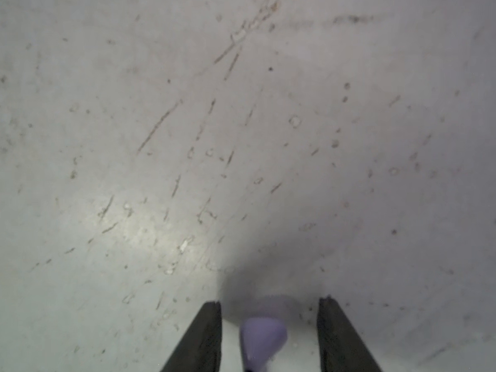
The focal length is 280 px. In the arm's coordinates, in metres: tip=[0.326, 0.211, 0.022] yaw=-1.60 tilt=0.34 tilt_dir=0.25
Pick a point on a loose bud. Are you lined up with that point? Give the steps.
Loose bud: at (263, 338)
Where the gripper would land: (264, 302)
Error right in the image ≈ 0.000 m
Error up in the image ≈ -0.008 m
Image right, in the arm's axes = (cos(yaw), sin(yaw)) = (cos(-1.60), sin(-1.60)) = (-0.029, -1.000)
Image up, in the arm's axes = (-sin(yaw), cos(yaw)) = (1.000, -0.029)
Move = error right · image right + error up · image up = 0.000 · (-0.029, -1.000) + (-0.008) · (1.000, -0.029) = (-0.008, 0.000) m
New position = tip + move = (0.326, 0.211) + (-0.008, 0.000) = (0.318, 0.211) m
Distance to move = √((-0.008)² + 0.000²) = 0.008 m
Lined up (within 0.02 m)? 0.008 < 0.02, so yes
